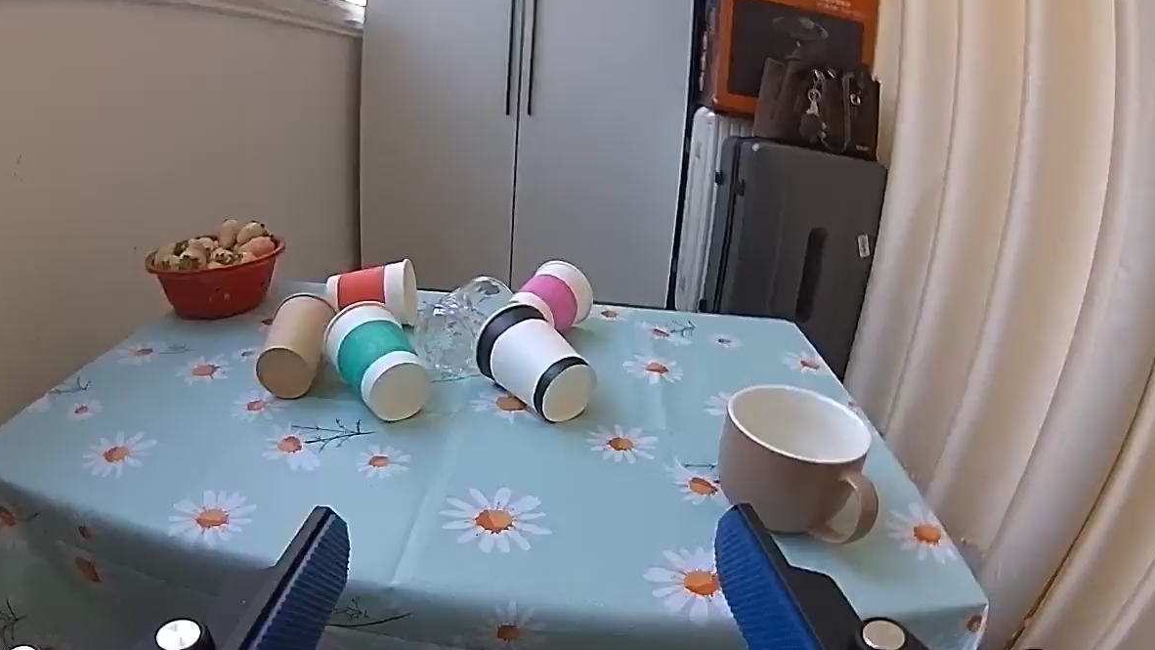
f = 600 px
gripper opening for the green-sleeved cup at (368,347):
6.0 centimeters
the tan cup at (770,457) or the green-sleeved cup at (368,347) farther away:
the green-sleeved cup
